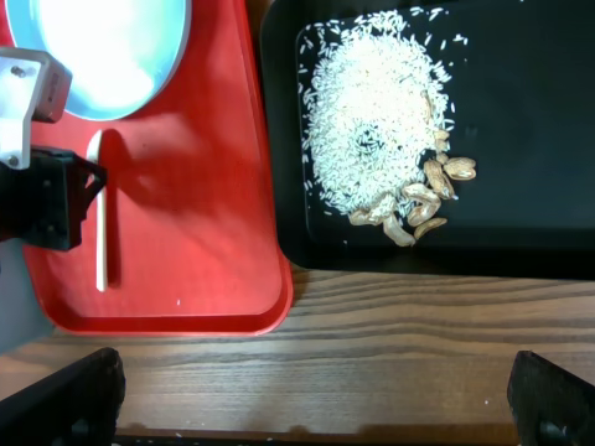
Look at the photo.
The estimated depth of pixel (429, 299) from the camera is 31 cm.
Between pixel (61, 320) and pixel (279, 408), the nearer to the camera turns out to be pixel (279, 408).
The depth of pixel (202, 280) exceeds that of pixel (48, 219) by 10 cm.
